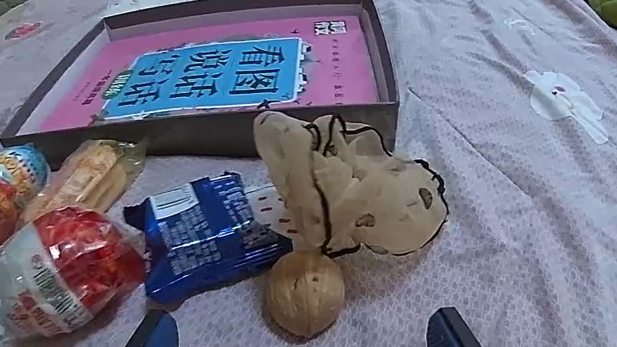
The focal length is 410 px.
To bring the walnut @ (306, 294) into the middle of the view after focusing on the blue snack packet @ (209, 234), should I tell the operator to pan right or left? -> right
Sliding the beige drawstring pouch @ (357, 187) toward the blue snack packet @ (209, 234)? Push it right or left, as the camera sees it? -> left
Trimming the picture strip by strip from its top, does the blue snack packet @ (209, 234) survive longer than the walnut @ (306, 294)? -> no
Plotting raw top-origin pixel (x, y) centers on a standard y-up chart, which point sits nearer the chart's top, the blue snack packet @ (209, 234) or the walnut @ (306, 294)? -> the walnut
